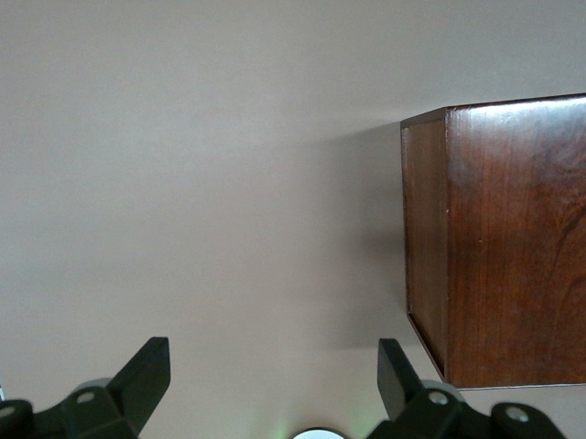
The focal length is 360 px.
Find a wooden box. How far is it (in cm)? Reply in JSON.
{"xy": [495, 171], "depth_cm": 38.5}
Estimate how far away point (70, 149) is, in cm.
62.4
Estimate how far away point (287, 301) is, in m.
0.658
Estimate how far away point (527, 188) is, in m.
0.387
